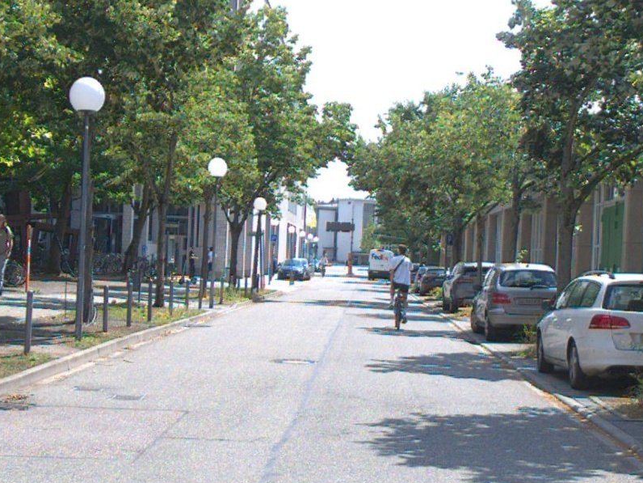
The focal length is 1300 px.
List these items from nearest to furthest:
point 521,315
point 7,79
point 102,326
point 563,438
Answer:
1. point 563,438
2. point 7,79
3. point 102,326
4. point 521,315

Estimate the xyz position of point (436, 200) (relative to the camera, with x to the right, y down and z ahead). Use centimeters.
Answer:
(428, -145, 4890)

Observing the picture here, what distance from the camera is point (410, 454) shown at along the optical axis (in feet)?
35.9

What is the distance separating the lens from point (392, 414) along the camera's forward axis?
14.0 metres

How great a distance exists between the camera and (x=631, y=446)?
12.0 m

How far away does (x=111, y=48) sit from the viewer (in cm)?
2169

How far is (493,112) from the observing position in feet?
109

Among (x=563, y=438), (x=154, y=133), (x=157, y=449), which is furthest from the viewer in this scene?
(x=154, y=133)

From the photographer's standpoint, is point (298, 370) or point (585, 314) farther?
point (298, 370)

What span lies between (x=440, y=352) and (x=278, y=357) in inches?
183

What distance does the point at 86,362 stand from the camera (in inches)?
725

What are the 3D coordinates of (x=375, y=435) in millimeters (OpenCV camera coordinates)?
(499, 1724, 12189)

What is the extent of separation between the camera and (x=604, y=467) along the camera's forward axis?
35.1 ft

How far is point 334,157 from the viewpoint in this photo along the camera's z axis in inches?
2051

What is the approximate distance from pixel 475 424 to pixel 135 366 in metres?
6.45

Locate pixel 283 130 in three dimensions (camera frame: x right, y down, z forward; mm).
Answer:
(-1414, -3936, 48756)

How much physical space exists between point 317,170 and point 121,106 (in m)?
27.7

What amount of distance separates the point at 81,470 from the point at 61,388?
227 inches

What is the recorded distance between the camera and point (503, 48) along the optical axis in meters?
22.9

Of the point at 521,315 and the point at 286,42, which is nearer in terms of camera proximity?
the point at 521,315

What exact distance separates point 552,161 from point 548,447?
14217 mm

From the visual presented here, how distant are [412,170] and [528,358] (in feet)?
82.3
